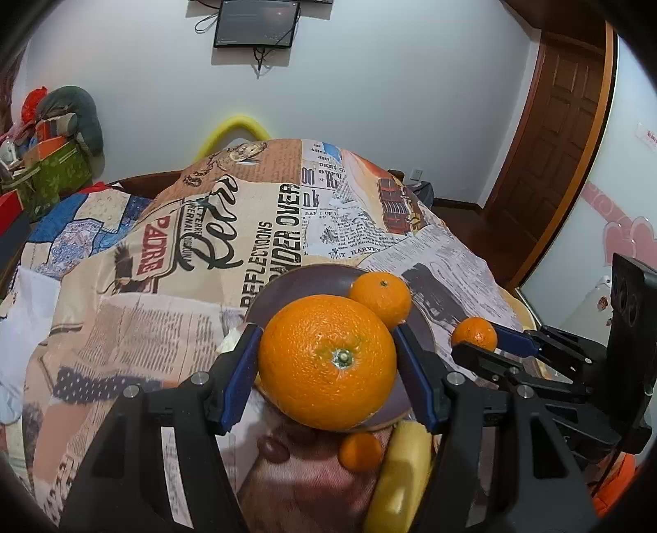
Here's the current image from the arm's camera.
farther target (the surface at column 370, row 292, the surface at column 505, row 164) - The surface at column 505, row 164
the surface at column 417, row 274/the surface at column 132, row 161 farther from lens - The surface at column 132, row 161
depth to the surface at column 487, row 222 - 203cm
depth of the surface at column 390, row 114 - 136cm
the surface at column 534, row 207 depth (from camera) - 150cm
